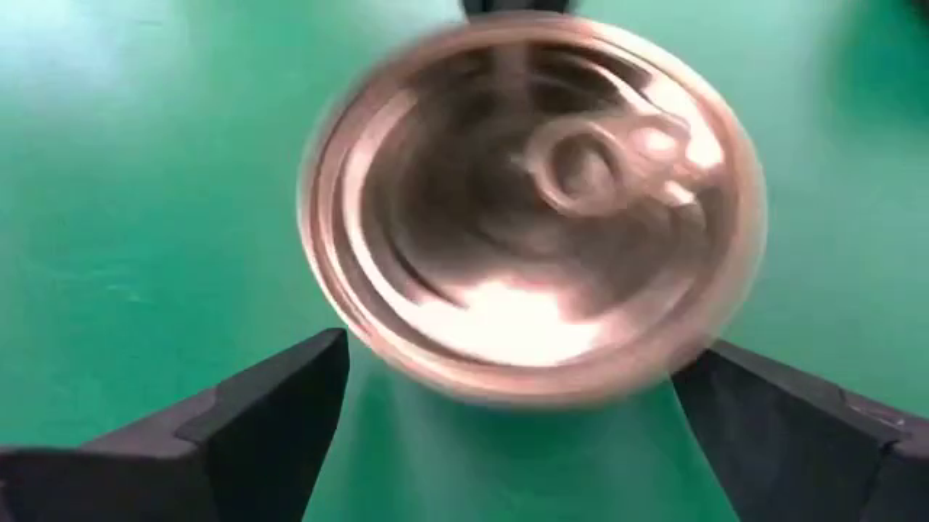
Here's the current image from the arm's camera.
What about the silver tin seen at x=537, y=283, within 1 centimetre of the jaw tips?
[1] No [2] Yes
1
